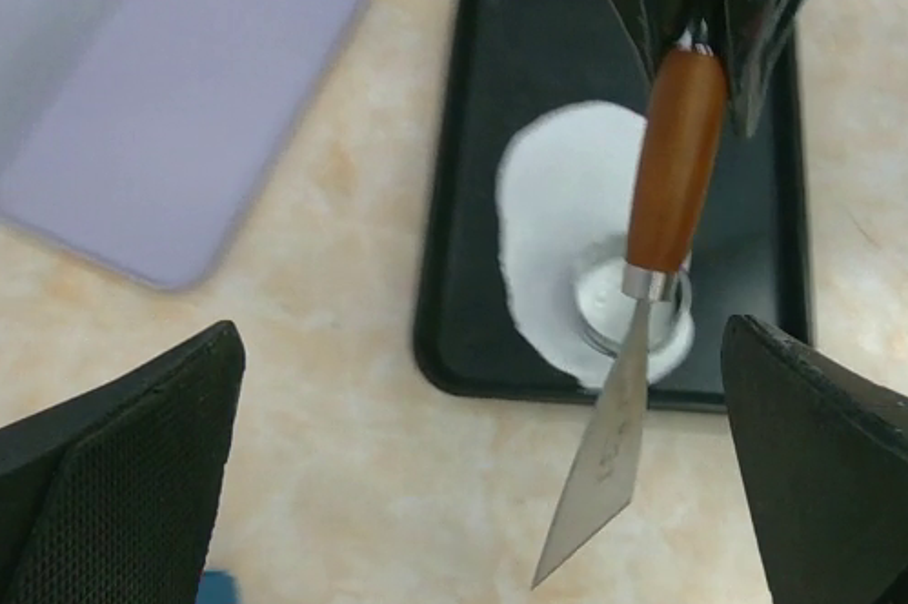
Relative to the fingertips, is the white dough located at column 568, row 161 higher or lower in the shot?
higher
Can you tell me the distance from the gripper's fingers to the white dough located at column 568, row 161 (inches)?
15.5 inches
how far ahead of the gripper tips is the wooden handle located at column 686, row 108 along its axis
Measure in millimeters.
122 millimeters
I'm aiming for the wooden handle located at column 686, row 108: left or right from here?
right
